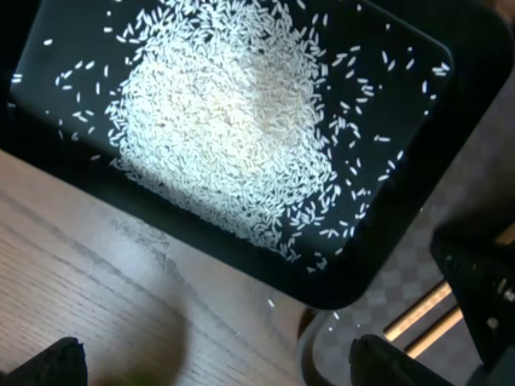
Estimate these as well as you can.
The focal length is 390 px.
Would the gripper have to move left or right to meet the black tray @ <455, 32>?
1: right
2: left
1
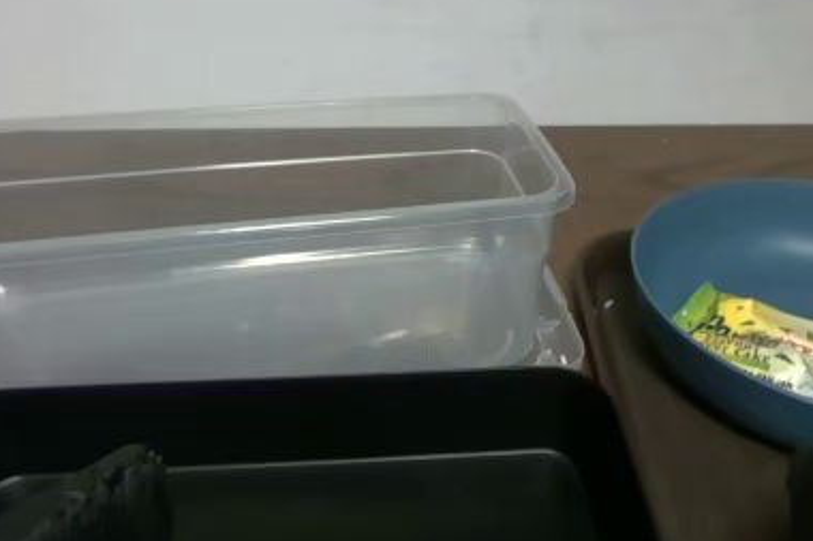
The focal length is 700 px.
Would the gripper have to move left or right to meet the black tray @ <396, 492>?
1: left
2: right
1
